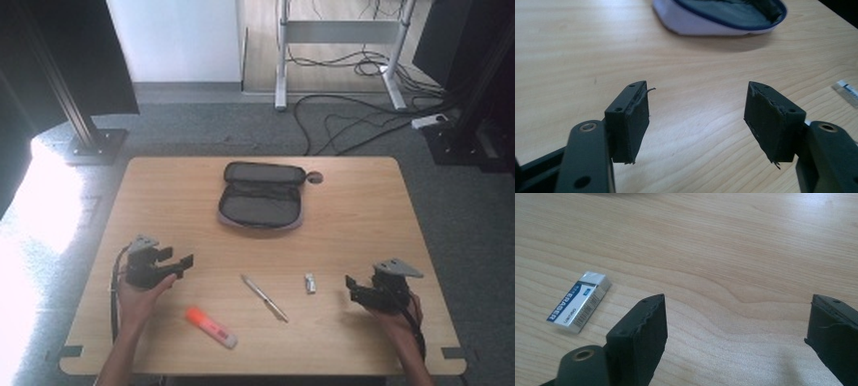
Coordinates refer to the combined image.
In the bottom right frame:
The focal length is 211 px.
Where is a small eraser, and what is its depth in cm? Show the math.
Pixel: (579, 300)
Opposite edges: (562, 326), (604, 274)
Apparent span = √((604 − 562)² + (326 − 274)²) = 67 px
Real span ≈ 4.3 cm
Distance from the camera = focal length × real span / apparent span = 211 × 4.3 / 67 = 13.5 cm
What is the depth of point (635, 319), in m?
0.075
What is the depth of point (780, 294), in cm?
14.7
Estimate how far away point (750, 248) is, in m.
0.174
